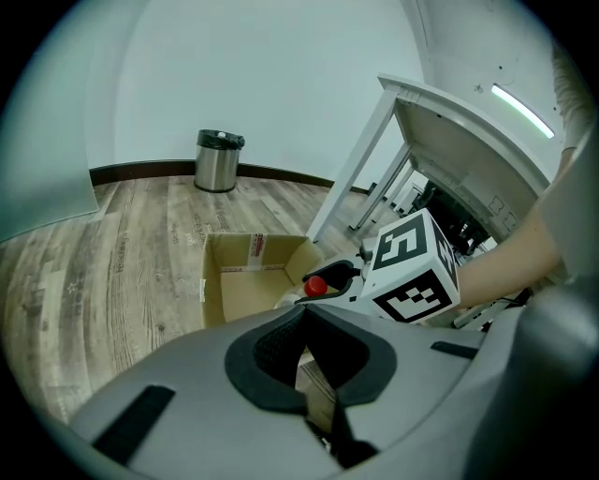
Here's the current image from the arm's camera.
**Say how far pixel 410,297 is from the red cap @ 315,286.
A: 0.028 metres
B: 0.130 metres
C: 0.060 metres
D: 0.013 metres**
B

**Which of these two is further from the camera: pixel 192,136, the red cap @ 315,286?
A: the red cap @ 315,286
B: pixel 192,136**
B

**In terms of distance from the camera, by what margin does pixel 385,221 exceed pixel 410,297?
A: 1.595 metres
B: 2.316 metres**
A

